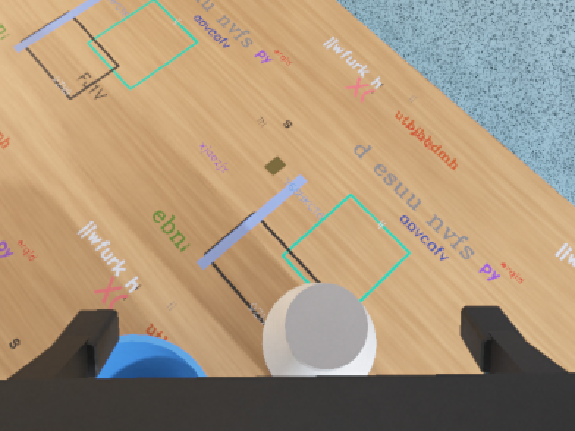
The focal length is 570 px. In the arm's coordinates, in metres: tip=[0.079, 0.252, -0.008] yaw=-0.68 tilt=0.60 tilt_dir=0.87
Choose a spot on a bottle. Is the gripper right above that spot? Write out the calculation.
Bottle: at (319, 333)
Spot straight below the gripper: (288, 353)
Error right in the image ~ 0.010 m
Error up in the image ~ 0.005 m
Image right, in the arm's axes = (cos(yaw), sin(yaw)) = (cos(-0.68), sin(-0.68)) = (0.778, -0.629)
Image up, in the arm's axes = (-sin(yaw), cos(yaw)) = (0.629, 0.778)
Move = error right * image right + error up * image up = 0.010 * (0.778, -0.629) + 0.005 * (0.629, 0.778) = (0.011, -0.002) m
Target = tip + move = (0.079, 0.252) + (0.011, -0.002) = (0.090, 0.250) m
Length of the move = sqrt(0.011**2 + (-0.002)**2) = 0.011 m
Lined up (within 0.02 m)? 0.011 < 0.02, so yes
